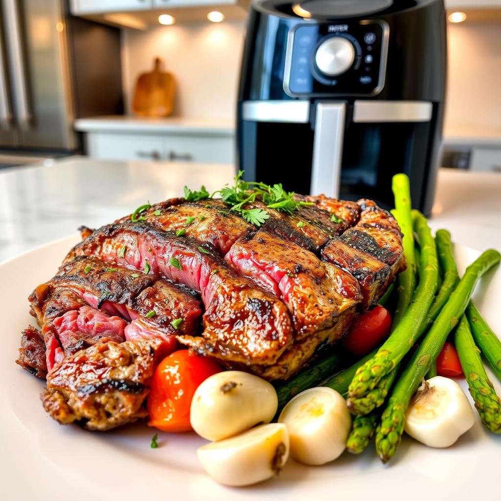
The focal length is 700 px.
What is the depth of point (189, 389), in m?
0.29
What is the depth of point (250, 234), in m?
0.34
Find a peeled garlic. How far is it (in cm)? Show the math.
Location: (246, 456)
Endpoints: (203, 467), (287, 444)
Span in the image = √((287 - 203)² + (467 - 444)²) = 87 px
Physical span ≈ 3.3 cm
Depth = focal length × physical span / span in the image = 700 × 3.3 / 87 = 26.6 cm
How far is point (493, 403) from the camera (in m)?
0.29
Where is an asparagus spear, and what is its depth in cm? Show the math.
Location: (406, 322)
Endpoints: (351, 405), (429, 228)
Span in the image = √((429 - 351)² + (405 - 228)²) = 193 px
Physical span ≈ 9.0 cm
Depth = focal length × physical span / span in the image = 700 × 9.0 / 193 = 32.6 cm
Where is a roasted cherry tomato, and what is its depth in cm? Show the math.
Location: (176, 389)
Endpoints: (159, 429), (193, 353)
Span in the image = √((193 - 159)² + (429 - 353)²) = 83 px
Physical span ≈ 3.5 cm
Depth = focal length × physical span / span in the image = 700 × 3.5 / 83 = 29.5 cm
